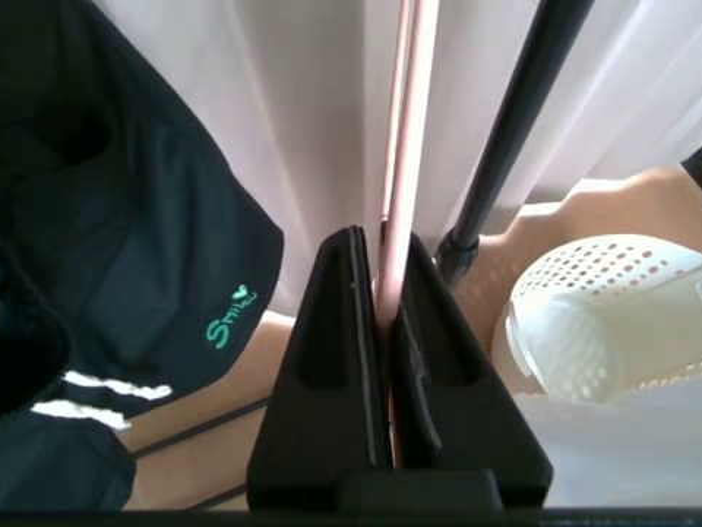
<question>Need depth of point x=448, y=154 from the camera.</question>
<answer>It's about 34.0 inches away.</answer>
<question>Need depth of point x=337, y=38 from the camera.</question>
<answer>It's about 19.9 inches away.</answer>
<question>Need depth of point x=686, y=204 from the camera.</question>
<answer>It's about 54.1 inches away.</answer>
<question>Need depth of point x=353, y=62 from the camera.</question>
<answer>It's about 20.8 inches away.</answer>
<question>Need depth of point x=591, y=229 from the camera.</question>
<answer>It's about 53.2 inches away.</answer>
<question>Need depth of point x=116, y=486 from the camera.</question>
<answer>It's about 19.6 inches away.</answer>
